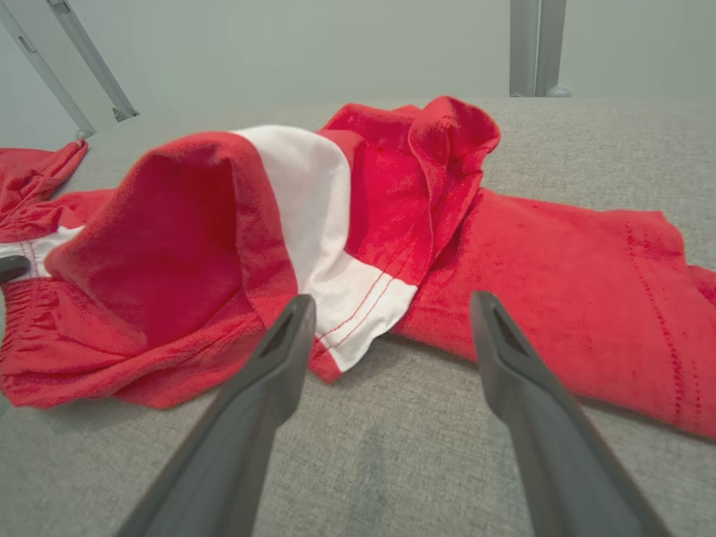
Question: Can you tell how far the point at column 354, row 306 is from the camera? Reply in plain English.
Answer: The estimated depth of the point at column 354, row 306 from the camera is 157 millimetres.

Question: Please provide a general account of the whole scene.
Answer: A rumpled red garment or piece of fabric with a white stripe lies across a grey textured surface. Two dark grey gripper fingers extend into view from the bottom edge. Behind the surface is a pale background with metallic, frame-like parts.

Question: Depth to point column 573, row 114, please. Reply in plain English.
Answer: The estimated depth of point column 573, row 114 from the camera is 285 millimetres.

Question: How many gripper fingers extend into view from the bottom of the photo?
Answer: Two fingers.

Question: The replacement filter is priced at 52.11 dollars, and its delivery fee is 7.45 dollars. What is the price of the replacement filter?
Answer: The replacement filter is priced at 52.11 dollars.

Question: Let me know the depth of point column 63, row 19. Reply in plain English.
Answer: Looking through the camera, point column 63, row 19 is about 915 millimetres away.

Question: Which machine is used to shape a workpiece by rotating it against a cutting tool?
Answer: A lathe.

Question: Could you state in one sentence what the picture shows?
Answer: The picture shows crumpled red and white fabric on a grey surface in front of a pair of gripper fingers.

